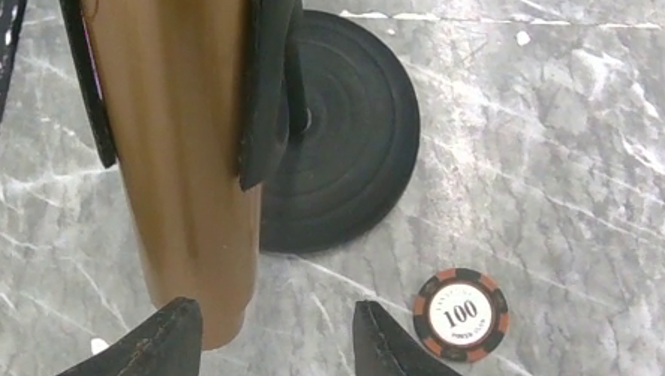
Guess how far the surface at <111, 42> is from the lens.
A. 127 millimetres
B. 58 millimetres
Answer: A
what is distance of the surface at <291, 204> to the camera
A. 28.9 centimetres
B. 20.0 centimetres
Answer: A
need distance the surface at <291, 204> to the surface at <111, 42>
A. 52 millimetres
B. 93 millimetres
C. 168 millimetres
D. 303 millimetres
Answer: C
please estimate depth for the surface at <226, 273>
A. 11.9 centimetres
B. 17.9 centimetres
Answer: B
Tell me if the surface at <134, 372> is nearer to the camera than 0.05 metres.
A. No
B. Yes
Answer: A
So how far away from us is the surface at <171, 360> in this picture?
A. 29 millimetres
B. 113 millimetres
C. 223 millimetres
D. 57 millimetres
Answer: B
